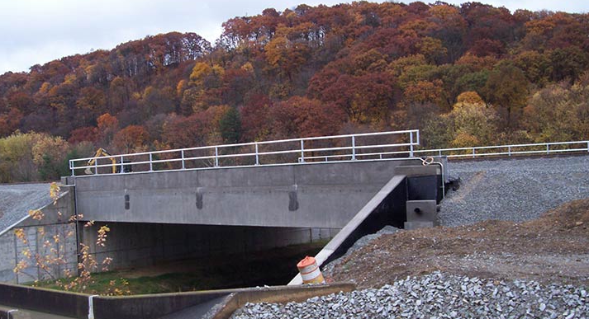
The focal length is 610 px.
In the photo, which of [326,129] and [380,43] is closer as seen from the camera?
[326,129]

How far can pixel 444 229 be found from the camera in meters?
13.9

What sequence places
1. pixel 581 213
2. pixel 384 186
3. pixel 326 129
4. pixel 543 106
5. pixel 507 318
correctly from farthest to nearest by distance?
1. pixel 326 129
2. pixel 543 106
3. pixel 384 186
4. pixel 581 213
5. pixel 507 318

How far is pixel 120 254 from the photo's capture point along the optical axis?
28.1 m

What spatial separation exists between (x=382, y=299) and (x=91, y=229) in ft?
71.9

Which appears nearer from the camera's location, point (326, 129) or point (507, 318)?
point (507, 318)

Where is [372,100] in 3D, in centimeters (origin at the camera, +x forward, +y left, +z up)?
(5902, -749, 567)

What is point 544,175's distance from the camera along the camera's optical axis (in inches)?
677

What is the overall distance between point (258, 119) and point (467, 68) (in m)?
21.1

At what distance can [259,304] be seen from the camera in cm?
1045

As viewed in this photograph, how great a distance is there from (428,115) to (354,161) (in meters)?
35.8

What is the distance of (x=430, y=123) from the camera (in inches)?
1950

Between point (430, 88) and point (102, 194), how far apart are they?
128 feet

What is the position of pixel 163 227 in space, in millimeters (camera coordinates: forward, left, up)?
(30034, 6507, -3355)

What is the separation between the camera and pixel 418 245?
41.4 ft

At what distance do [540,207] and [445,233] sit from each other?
11.4 ft

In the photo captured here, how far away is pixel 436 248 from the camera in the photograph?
1228 cm

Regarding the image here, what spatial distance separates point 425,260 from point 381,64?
187 feet

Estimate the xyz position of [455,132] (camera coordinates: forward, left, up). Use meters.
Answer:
(48.26, -12.67, 2.15)

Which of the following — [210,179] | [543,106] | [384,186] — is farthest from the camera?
[543,106]

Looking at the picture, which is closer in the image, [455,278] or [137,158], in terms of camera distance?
[455,278]

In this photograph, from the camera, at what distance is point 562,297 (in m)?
8.52

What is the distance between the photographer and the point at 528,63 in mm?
56202
